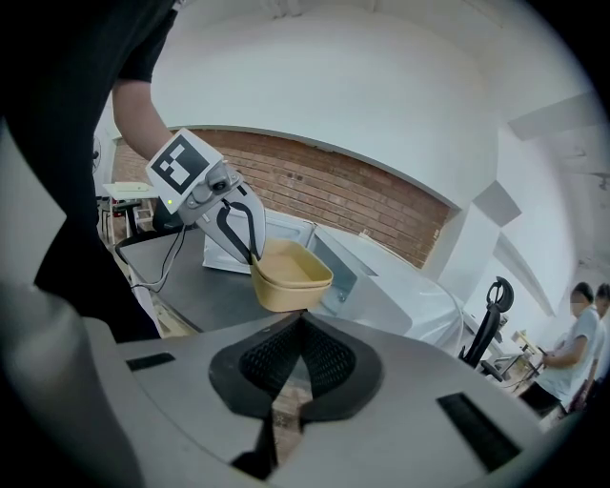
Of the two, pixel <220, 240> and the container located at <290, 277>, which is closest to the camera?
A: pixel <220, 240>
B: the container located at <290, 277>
A
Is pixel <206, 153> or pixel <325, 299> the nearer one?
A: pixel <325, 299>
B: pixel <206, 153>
B
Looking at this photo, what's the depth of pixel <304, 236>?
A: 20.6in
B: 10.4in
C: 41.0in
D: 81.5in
A
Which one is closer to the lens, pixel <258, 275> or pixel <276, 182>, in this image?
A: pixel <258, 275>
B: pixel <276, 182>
A
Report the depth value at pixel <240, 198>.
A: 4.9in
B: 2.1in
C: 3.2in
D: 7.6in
D
